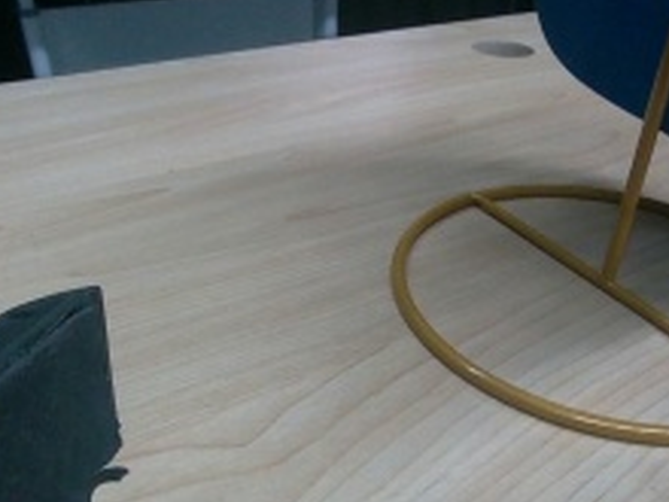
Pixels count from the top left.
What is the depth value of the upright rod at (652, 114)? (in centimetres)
21.2 cm
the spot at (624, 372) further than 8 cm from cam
Yes
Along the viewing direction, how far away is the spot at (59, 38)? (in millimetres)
1600 mm
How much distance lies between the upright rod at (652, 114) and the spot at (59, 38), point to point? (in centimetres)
163.7 cm
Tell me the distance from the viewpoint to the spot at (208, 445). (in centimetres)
18.1 cm
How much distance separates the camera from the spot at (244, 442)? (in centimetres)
18.2 cm
